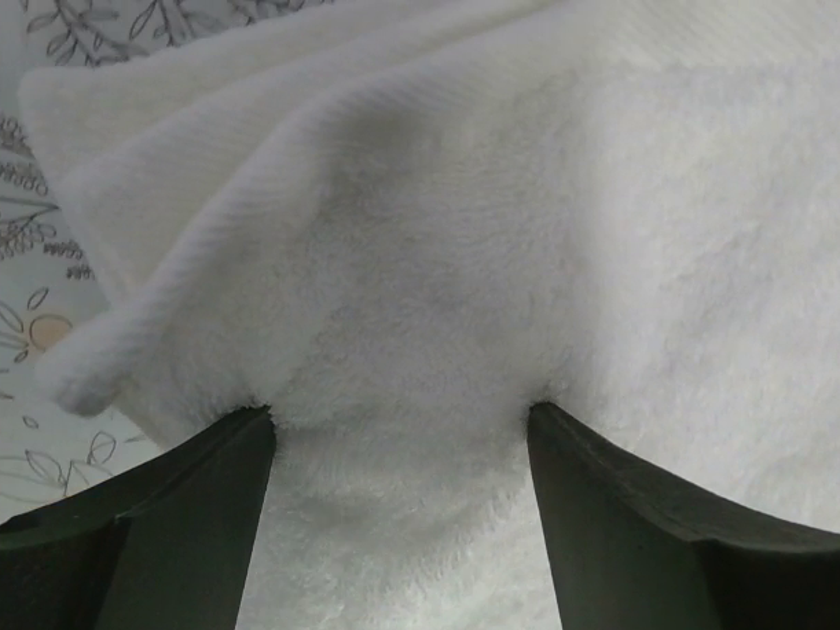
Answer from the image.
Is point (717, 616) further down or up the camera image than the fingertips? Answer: Down.
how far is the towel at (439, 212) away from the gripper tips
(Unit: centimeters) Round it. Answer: Approximately 5 cm.
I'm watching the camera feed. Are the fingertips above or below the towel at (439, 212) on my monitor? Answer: Below.
